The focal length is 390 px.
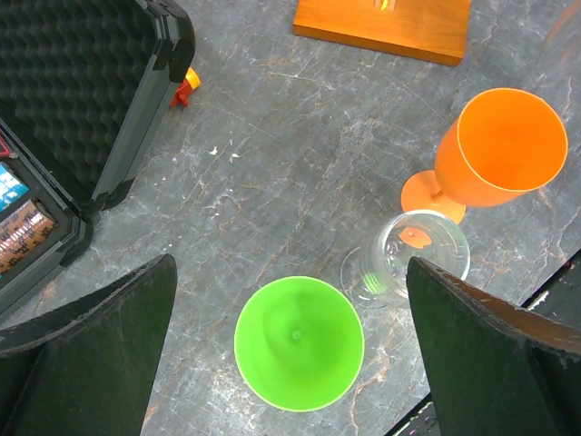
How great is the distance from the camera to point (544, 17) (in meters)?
0.506

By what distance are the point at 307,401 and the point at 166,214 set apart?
271mm

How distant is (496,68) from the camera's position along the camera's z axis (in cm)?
48.6

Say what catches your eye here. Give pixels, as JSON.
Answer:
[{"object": "green glass", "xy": [299, 343]}]

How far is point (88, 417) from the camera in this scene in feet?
0.283

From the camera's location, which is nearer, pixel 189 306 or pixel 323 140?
pixel 189 306

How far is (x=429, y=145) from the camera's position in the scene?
18.12 inches

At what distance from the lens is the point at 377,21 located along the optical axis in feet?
1.574

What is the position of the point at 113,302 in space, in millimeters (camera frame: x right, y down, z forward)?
(-45, 21, 100)

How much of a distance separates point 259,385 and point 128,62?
27.8 cm

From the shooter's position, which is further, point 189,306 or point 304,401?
point 189,306

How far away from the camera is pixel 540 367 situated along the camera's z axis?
6.8 cm

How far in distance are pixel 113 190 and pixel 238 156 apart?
0.462ft

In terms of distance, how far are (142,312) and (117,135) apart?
10.36 inches

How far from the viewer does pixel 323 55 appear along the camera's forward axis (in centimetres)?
49.0

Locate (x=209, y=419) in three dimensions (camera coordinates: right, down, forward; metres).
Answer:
(-0.080, 0.199, 0.388)

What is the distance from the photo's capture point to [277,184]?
1.469 feet

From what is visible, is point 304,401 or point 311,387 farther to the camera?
point 311,387
